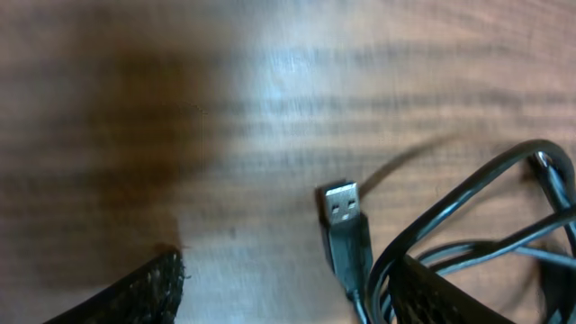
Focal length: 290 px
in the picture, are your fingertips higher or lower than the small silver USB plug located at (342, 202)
Lower
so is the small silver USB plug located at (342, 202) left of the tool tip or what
No
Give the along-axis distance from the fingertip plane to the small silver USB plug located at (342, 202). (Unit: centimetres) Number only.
2.0
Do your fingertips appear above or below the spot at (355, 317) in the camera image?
Above
